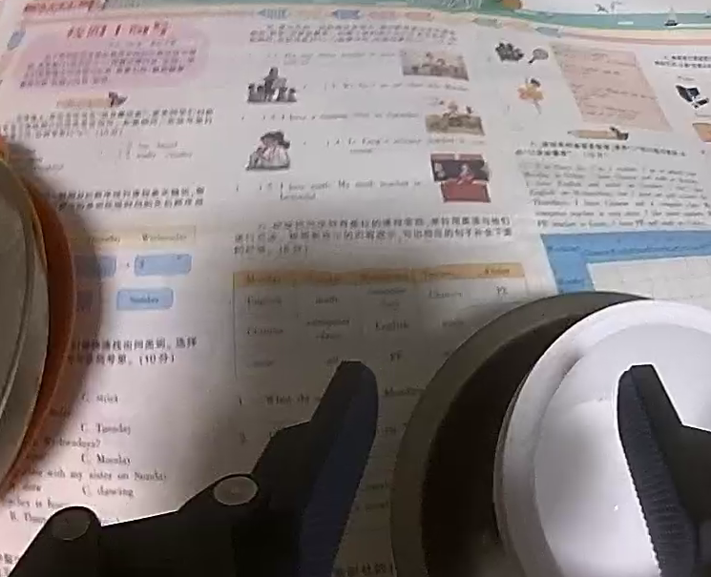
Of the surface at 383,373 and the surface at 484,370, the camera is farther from the surface at 383,373.
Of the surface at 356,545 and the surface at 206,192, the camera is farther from the surface at 206,192.
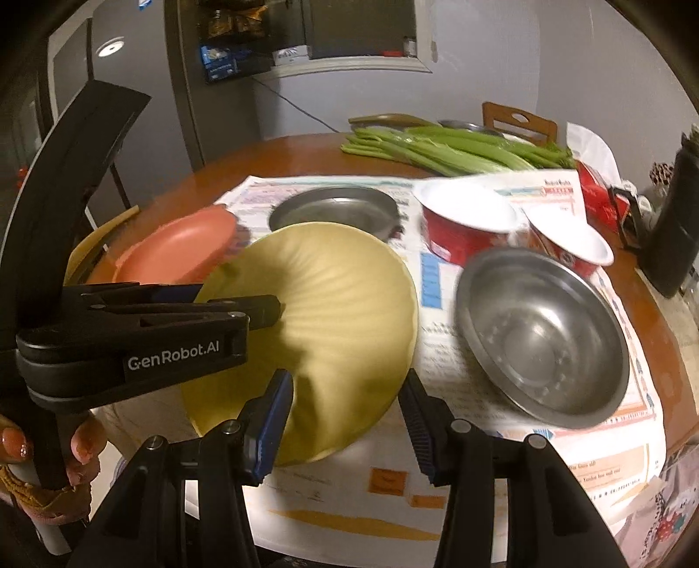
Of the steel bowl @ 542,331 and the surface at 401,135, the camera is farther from the surface at 401,135.
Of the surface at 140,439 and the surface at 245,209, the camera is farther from the surface at 245,209.
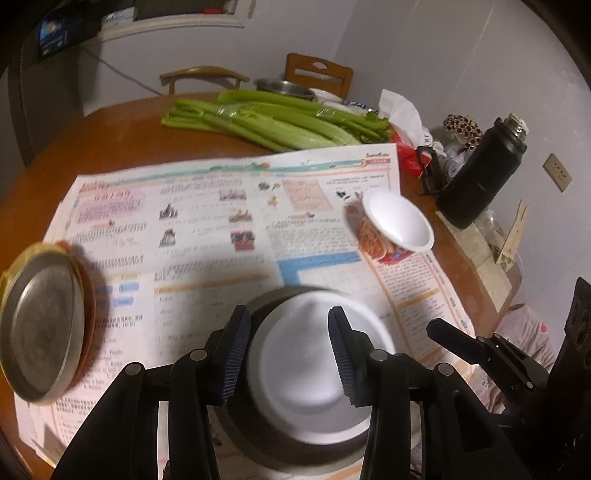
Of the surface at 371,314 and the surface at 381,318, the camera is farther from the surface at 381,318.
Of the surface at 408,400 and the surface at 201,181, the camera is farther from the surface at 201,181.
